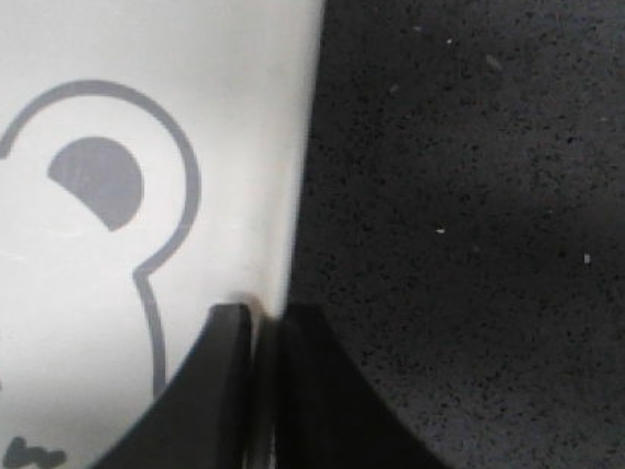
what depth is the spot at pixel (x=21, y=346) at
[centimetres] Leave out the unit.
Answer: 13.5
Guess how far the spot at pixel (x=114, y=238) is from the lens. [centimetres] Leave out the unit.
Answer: 13.5
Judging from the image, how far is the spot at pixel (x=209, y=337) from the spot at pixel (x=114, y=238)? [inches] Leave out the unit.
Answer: 1.6
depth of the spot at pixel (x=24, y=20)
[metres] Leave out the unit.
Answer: 0.132
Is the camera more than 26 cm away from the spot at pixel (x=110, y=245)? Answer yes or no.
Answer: no
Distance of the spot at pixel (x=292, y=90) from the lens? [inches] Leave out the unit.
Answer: 5.2
